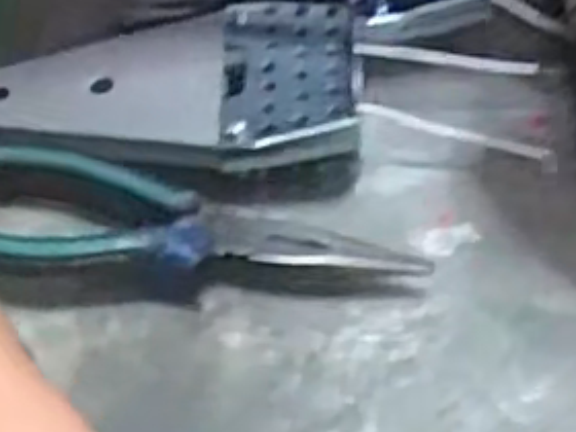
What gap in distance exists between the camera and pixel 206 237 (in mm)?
365

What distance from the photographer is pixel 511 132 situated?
423 mm

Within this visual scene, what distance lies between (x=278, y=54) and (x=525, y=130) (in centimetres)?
8.9

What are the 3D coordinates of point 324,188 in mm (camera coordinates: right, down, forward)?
(12, -9, 403)

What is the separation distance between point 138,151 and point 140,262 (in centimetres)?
4.5

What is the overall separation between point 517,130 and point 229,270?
0.12 m

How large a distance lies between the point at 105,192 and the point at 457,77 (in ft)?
0.44

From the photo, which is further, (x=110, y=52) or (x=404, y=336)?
(x=110, y=52)

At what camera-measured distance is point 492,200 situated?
410 mm

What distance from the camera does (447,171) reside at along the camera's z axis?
415mm

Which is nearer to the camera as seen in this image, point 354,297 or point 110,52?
point 354,297

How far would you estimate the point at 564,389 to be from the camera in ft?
1.17

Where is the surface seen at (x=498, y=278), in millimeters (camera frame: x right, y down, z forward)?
(65, 20, 383)

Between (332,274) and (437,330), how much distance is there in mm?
36

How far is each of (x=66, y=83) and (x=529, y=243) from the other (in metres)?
0.16

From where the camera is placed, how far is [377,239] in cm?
37.9

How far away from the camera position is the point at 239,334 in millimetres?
362

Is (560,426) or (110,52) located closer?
(560,426)

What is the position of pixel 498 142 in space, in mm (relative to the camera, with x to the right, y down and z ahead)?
(70, -24, 417)

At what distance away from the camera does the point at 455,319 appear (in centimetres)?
37.3

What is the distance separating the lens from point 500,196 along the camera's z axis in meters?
0.41
